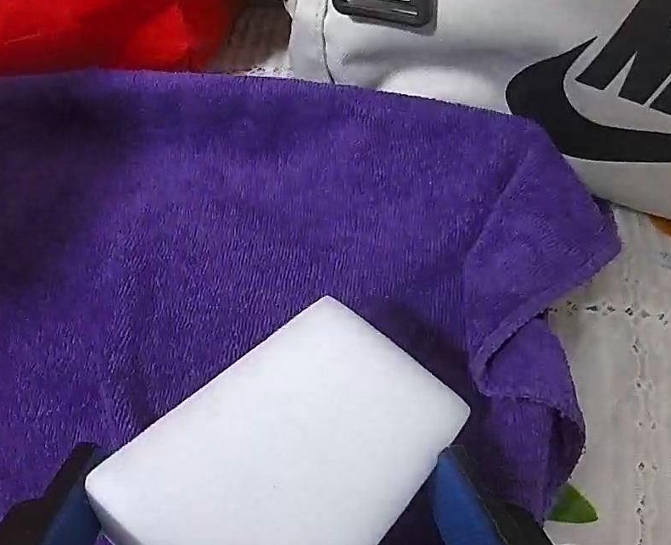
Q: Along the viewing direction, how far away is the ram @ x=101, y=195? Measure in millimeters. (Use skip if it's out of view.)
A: skip
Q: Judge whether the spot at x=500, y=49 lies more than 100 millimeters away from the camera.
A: Yes.
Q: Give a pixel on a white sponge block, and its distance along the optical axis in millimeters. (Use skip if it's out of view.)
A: x=278, y=477, 97 millimeters
